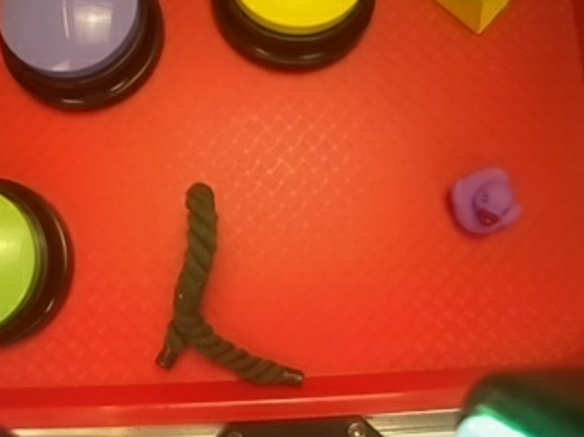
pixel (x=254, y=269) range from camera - 317 mm
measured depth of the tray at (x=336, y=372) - 310 mm
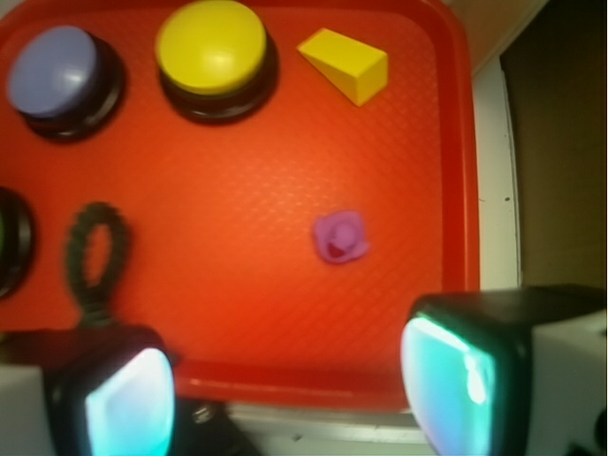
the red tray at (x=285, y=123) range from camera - 252 mm
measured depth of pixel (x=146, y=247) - 236 mm
